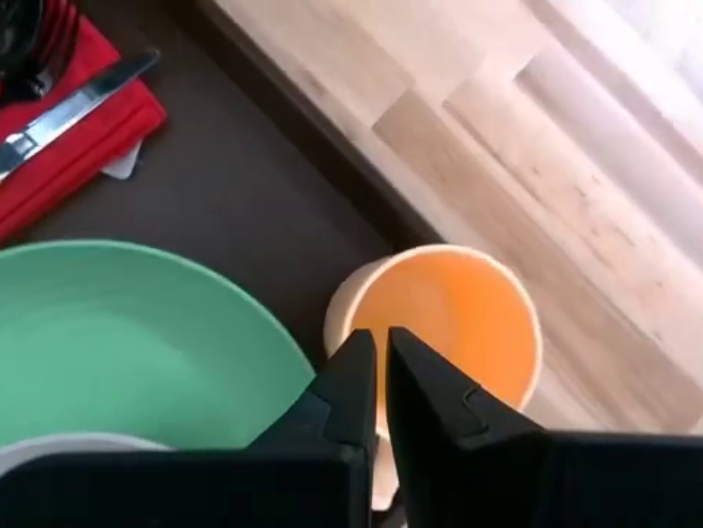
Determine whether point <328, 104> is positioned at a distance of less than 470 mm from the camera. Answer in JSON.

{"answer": true}

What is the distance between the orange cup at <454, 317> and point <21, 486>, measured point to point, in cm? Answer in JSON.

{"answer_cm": 25.6}

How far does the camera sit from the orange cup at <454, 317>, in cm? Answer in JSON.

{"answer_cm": 27.4}

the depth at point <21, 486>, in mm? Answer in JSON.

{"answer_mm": 33}

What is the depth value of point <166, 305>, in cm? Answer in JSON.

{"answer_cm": 25.4}

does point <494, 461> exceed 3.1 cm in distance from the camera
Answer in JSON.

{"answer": true}

